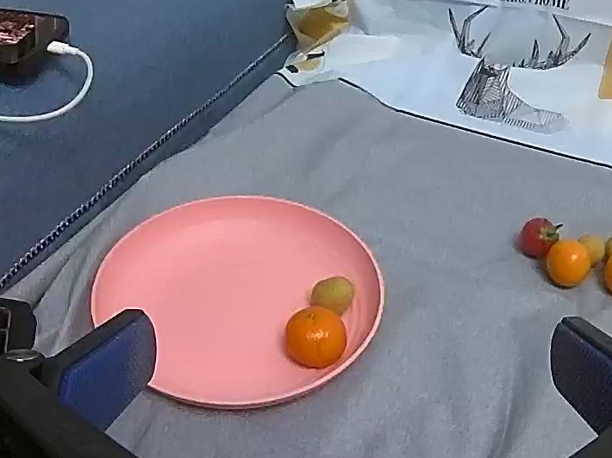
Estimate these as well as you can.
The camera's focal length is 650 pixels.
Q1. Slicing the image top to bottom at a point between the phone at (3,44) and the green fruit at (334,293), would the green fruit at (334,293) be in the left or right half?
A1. Right

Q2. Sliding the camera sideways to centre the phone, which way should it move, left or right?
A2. Left

